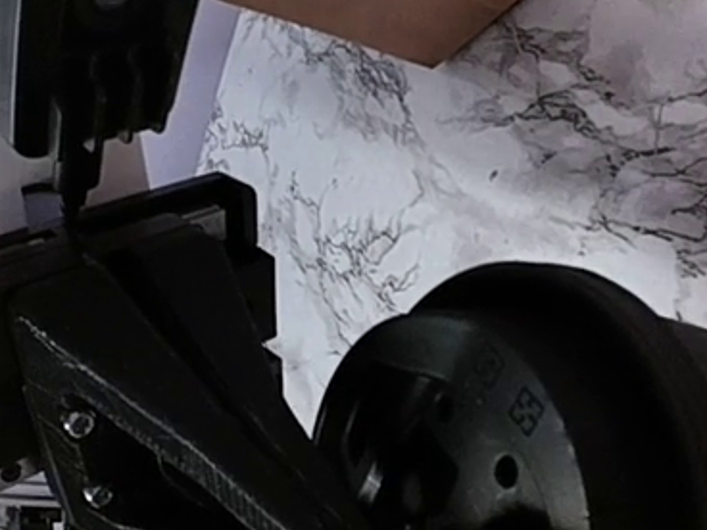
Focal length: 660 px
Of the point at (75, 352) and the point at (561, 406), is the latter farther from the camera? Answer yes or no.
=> No
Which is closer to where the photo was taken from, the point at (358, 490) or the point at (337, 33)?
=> point at (358, 490)
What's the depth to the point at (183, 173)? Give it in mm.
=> 705
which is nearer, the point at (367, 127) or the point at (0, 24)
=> point at (0, 24)
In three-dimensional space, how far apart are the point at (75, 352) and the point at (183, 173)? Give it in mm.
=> 623
